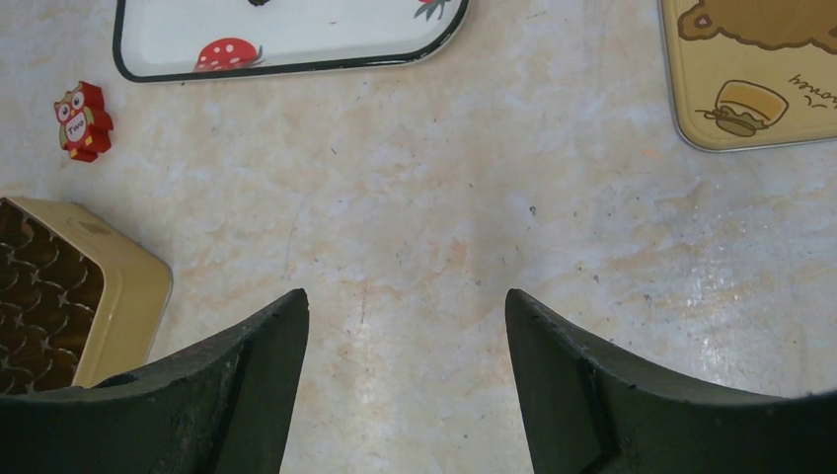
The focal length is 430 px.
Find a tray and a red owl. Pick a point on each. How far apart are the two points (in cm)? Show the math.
Tray: pixel (210, 39), depth ~ 38.0 cm
Red owl: pixel (85, 120), depth ~ 41.4 cm
Offset across the image ~ 15.5 cm
Depth offset = 41.4 - 38.0 = 3.4 cm
Total distance = sqrt(offset across the image**2 + depth offset**2) = sqrt(15.5**2 + 3.4**2) = 15.9 cm
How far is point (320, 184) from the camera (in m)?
0.332
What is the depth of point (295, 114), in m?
0.344
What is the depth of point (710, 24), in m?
0.230
